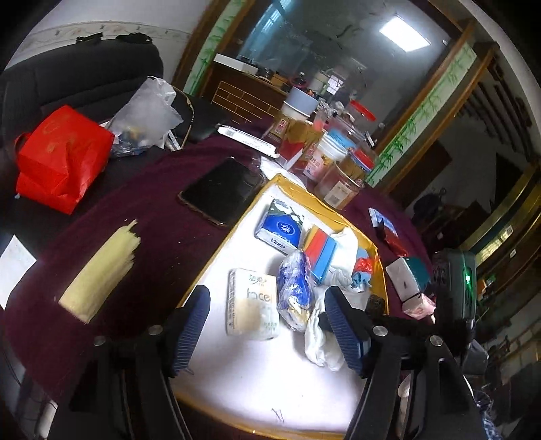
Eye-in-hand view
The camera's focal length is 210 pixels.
Input: Looking at this photo, what's the depth of the cream pack at column 252, row 304? Reply in plain English.
Output: The depth of the cream pack at column 252, row 304 is 17.7cm.
Input: Report the point-to-point distance between the spot at column 225, row 122 and the table at column 148, row 216. Reply in plain English.
Output: The distance separating the spot at column 225, row 122 and the table at column 148, row 216 is roughly 104.6cm.
Input: Relative to the table at column 148, row 216, how far back does the spot at column 344, row 159 sit? Reply in plain English.
Output: With the table at column 148, row 216 set to zero depth, the spot at column 344, row 159 sits at 19.7cm.
Input: How far does the spot at column 131, row 100 lie from the point of view of this shot? Reply in plain English.
Output: The distance from the camera to the spot at column 131, row 100 is 55.8cm.
Input: Tell me: the spot at column 399, row 325 or the spot at column 326, row 152, which is nearer the camera? Reply in plain English.
Output: Out of the spot at column 399, row 325 and the spot at column 326, row 152, closest to the camera is the spot at column 399, row 325.
